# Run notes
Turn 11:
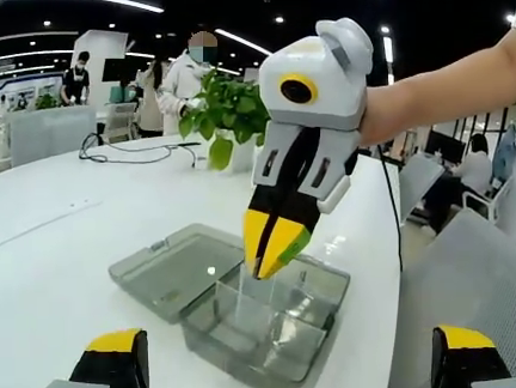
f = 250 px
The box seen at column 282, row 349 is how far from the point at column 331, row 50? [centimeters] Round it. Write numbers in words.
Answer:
twenty-six centimetres
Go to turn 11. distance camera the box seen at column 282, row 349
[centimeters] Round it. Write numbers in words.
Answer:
twenty-one centimetres
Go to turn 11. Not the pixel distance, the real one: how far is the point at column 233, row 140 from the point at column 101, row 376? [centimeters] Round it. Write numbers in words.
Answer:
sixty-eight centimetres
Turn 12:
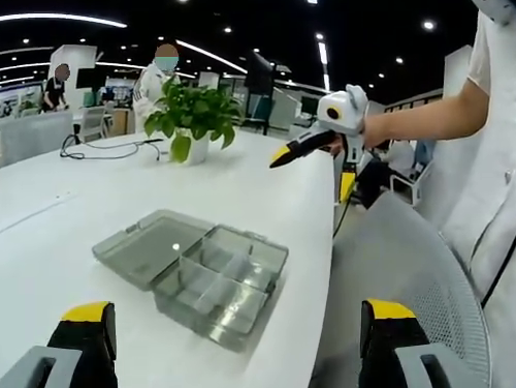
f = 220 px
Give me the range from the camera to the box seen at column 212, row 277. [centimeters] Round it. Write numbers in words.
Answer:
twenty-three centimetres
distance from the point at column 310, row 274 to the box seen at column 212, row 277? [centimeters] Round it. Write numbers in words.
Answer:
seventeen centimetres
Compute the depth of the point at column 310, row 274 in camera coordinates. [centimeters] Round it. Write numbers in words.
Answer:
thirty-two centimetres
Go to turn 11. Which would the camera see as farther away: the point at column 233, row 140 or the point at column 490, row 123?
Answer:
the point at column 490, row 123
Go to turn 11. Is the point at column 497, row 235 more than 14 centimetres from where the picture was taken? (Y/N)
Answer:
Y
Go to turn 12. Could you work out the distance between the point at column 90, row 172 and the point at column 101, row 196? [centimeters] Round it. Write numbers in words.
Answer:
twenty centimetres
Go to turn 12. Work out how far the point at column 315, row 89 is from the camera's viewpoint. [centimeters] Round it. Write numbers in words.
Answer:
five hundred forty centimetres
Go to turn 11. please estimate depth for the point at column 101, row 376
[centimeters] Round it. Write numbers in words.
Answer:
five centimetres
